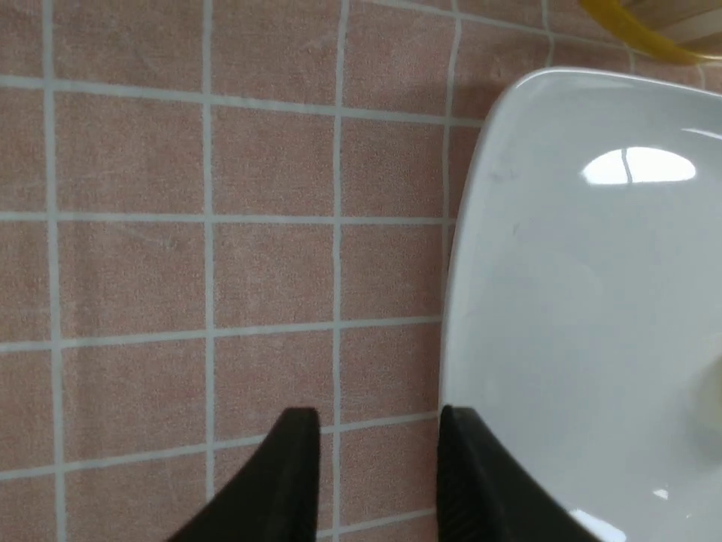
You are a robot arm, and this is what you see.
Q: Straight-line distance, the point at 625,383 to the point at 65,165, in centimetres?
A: 25.1 cm
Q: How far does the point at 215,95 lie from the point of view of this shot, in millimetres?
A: 229 mm
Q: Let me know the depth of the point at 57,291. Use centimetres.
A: 21.1 cm
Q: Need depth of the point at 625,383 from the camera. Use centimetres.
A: 31.4 cm
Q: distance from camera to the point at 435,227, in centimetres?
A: 27.0 cm
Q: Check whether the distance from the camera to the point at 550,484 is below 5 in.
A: nope
